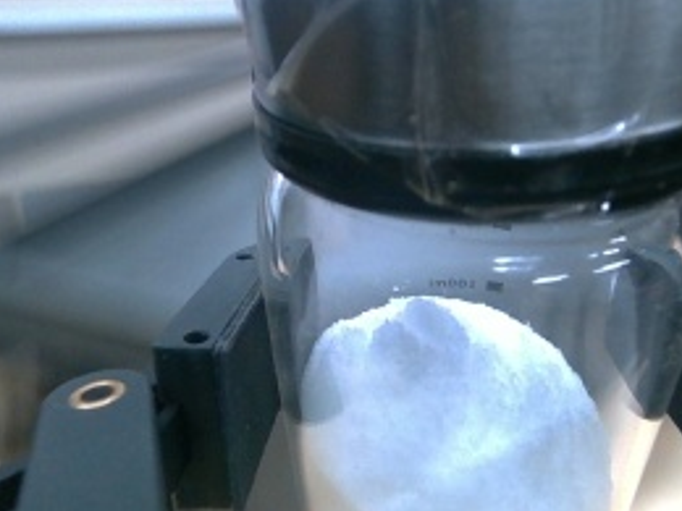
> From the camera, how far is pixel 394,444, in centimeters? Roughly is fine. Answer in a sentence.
In camera coordinates, pixel 394,444 has a depth of 7 cm.
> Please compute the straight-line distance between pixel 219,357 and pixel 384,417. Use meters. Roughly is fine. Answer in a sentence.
A string stretched from pixel 219,357 to pixel 384,417 would measure 0.02 m.
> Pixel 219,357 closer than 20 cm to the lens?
Yes
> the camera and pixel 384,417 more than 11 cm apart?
No
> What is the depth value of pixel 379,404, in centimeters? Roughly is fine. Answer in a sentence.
Looking through the camera, pixel 379,404 is about 7 cm away.
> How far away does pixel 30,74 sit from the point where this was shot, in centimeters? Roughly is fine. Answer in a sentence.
In this image, the depth of pixel 30,74 is roughly 131 cm.
